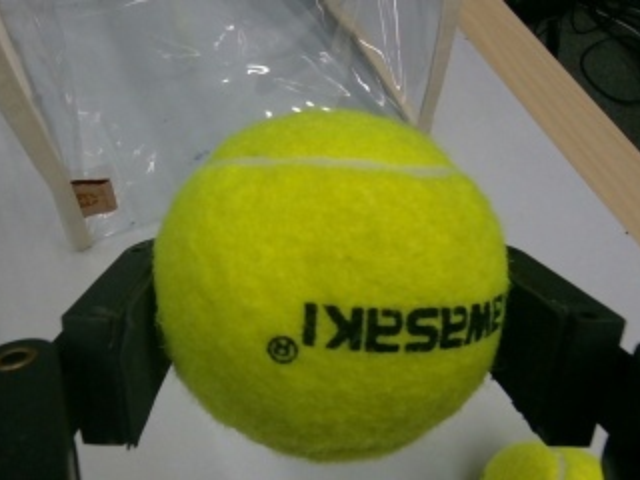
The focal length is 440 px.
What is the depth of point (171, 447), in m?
0.215
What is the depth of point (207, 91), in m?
0.310
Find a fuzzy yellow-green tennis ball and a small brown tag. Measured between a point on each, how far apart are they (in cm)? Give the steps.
Fuzzy yellow-green tennis ball: at (333, 257), depth ≈ 6.1 cm
Small brown tag: at (95, 191), depth ≈ 21.1 cm
Difference across the image ≈ 10.2 cm
Depth difference = 21.1 - 6.1 = 15.0 cm
Distance = sqrt(difference across the image^2 + depth difference^2) = sqrt(10.2^2 + 15.0^2) = 18.1 cm
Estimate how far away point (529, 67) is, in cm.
39.6
